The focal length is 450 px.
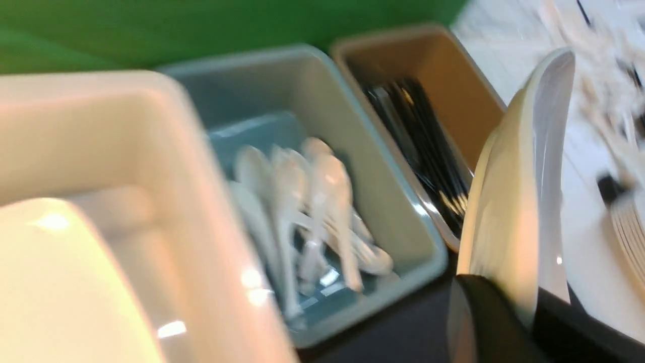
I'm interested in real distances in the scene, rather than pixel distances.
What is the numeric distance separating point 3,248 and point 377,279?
38.5cm

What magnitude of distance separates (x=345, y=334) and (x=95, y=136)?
1.047 ft

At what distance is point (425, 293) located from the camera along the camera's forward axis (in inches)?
22.07

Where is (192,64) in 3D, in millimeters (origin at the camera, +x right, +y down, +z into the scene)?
(-142, -132, 491)

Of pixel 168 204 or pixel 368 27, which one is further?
pixel 368 27

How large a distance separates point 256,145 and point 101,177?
198 millimetres

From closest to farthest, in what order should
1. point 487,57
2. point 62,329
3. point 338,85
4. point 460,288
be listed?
point 460,288
point 62,329
point 338,85
point 487,57

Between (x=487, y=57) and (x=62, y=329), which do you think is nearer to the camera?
(x=62, y=329)

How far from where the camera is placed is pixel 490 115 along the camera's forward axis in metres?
0.688

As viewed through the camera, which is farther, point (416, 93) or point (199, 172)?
point (416, 93)

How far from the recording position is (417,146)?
0.685 m

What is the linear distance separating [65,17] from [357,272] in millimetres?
382

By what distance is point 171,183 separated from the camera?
0.432 m

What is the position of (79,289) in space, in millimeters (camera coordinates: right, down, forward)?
(-223, 93, 416)

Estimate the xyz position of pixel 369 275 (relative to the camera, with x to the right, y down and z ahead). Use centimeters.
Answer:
(5.5, 10.7, 55.3)

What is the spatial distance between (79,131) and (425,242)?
38.1cm

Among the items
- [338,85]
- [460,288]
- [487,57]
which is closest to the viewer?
[460,288]

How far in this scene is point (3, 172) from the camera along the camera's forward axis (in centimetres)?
39.4

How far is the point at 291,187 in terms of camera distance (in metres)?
0.523

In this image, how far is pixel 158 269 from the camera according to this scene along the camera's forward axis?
1.500 ft

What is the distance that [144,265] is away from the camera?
0.449 metres

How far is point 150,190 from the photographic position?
0.479m

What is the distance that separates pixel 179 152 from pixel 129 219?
0.108m
